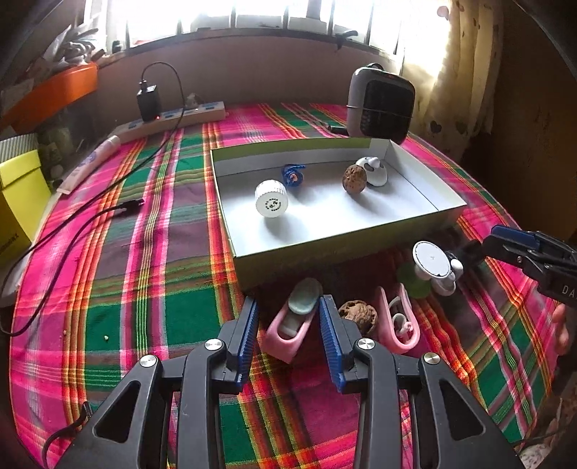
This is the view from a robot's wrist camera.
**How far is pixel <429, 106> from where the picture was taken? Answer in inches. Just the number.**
22.5

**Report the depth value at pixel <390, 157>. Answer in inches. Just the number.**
10.9

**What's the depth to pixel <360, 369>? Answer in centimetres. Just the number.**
6.7

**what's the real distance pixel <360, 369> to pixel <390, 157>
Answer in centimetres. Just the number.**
29.4

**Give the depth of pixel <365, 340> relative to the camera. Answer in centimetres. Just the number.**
7.9

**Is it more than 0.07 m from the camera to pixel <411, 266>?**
yes

